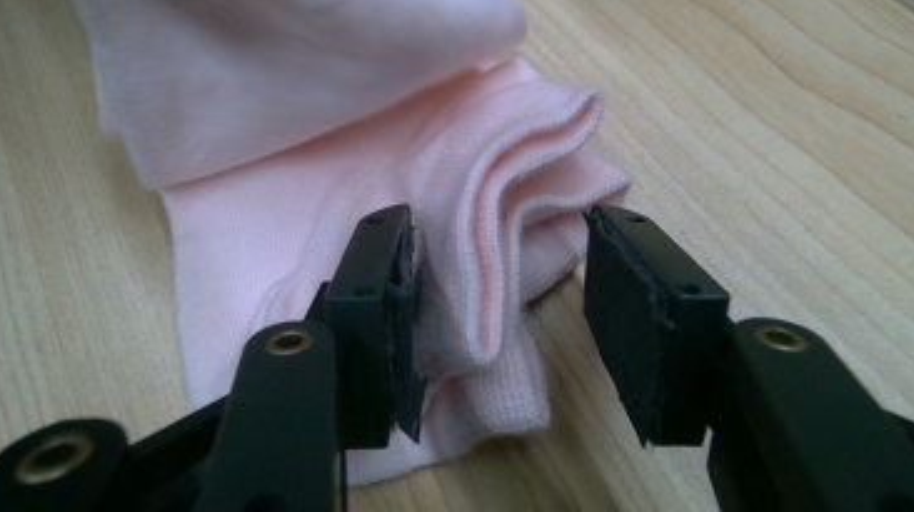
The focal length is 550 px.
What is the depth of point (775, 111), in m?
0.128
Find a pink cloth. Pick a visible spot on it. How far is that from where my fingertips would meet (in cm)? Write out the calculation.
Where the fingertips would meet: at (496, 243), depth ≈ 11.2 cm
Pink cloth: at (313, 101), depth ≈ 11.3 cm
Forward = object depth - fingertip depth = 11.3 - 11.2 = 0.1 cm
Right of the fingertips ≈ -3.8 cm
Down from the fingertips ≈ -3.0 cm
Distance = √(forward² + right² + down²) = √(0.1² + (-3.8)² + (-3.0)²) = 4.8 cm
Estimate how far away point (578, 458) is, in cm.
9.8
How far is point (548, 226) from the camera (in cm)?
9.9
